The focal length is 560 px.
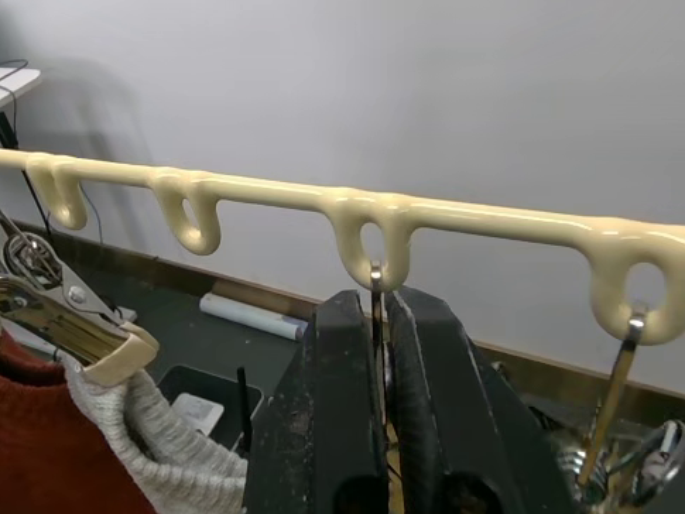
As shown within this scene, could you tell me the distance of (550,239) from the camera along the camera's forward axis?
0.304ft

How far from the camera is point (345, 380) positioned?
0.227ft

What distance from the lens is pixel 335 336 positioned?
0.077 metres

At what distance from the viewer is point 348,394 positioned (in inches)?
2.64

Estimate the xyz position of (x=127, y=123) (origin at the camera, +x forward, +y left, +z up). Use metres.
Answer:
(1.011, 0.395, 0.244)

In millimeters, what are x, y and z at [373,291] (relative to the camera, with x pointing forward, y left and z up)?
(104, -6, -7)

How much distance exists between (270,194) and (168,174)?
0.075ft

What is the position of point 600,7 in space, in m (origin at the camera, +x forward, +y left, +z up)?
(0.643, -0.298, 0.287)

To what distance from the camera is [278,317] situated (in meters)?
1.179

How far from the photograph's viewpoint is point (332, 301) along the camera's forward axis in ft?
0.288

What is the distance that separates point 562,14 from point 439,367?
70.8 centimetres

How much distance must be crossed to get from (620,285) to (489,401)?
4.0 centimetres

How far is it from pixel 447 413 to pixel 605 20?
71.7cm

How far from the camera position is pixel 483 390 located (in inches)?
2.72

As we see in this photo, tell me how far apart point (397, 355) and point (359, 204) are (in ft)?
0.100

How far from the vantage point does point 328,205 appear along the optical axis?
4.09 inches

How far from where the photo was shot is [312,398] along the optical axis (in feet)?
0.220
